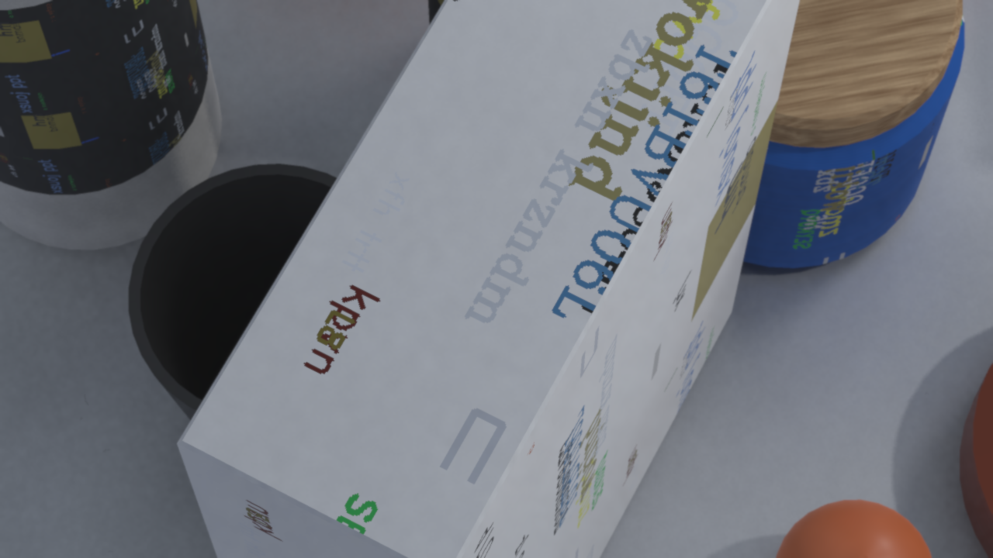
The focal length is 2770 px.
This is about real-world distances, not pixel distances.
* **Euclidean point column 788, row 74–point column 709, row 459:** 12cm
* **measured depth of point column 441, row 194:** 54cm
* **distance camera to point column 203, row 253:** 72cm
* **point column 709, row 459 z-depth:** 76cm
* **point column 379, row 219 camera range:** 54cm
* **point column 441, row 194 ↔ point column 363, row 125 distance:** 26cm
* **depth to point column 718, row 332:** 77cm
* **point column 379, row 219–point column 718, row 332 distance:** 25cm
